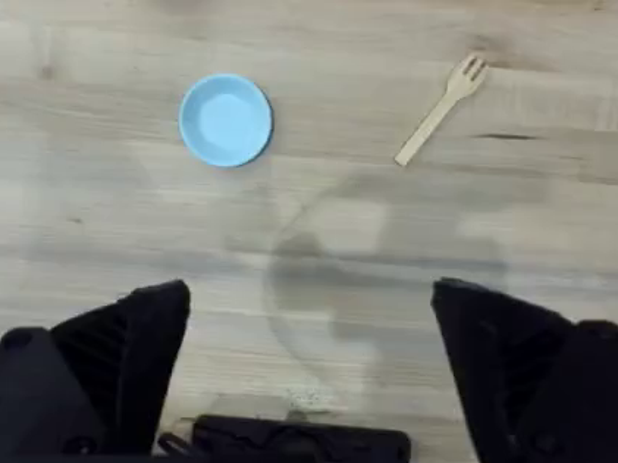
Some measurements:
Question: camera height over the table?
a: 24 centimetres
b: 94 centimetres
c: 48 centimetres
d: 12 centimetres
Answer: c

